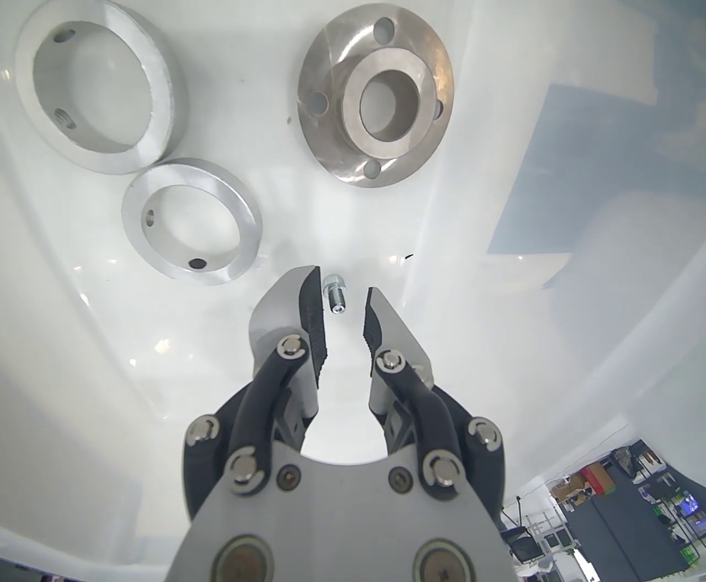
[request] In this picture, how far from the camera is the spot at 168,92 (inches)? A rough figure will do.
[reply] 3
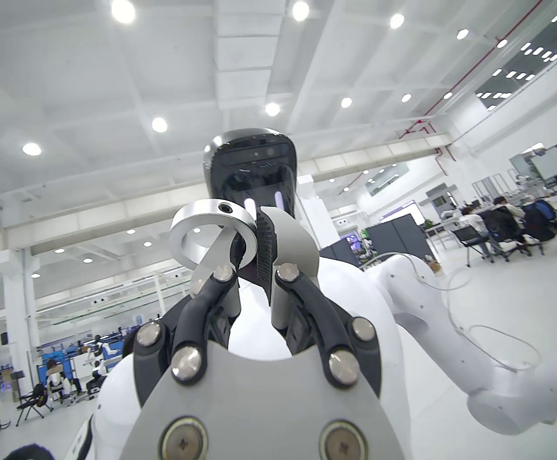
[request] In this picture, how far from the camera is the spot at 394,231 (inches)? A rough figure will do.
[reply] 126
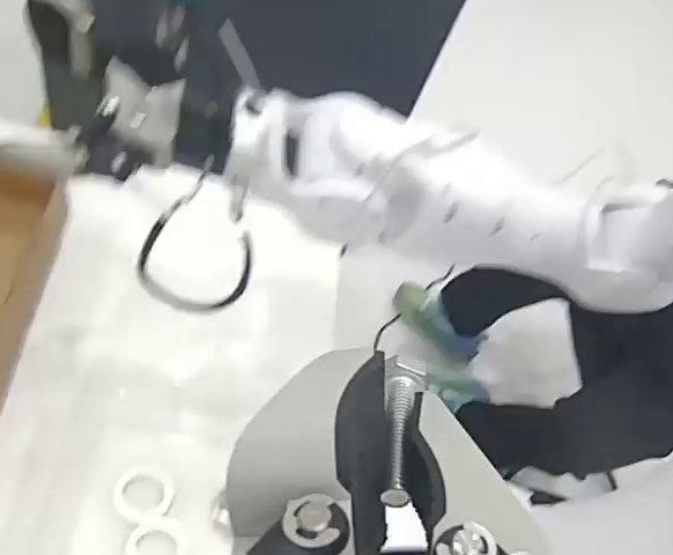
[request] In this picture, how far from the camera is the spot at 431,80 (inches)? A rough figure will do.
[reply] 98
